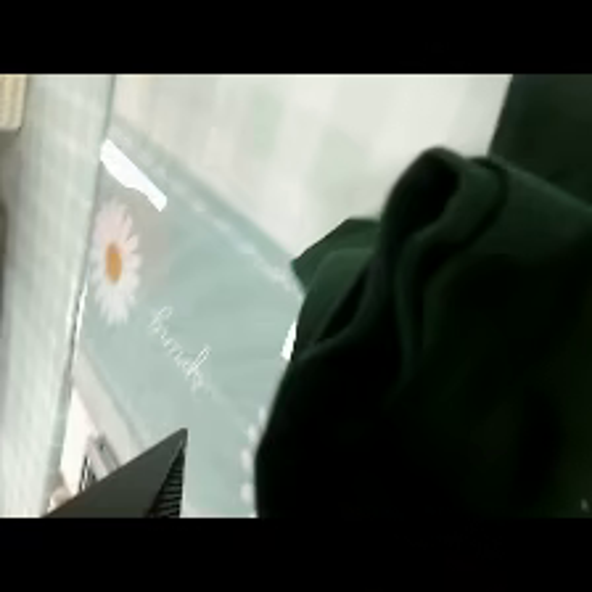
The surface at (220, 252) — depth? I'd say 432 mm.
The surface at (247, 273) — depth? I'd say 406 mm.
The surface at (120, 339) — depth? I'd say 608 mm.
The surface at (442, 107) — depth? I'd say 265 mm.
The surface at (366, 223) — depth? I'd say 306 mm.
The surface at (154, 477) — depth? I'd say 155 mm.
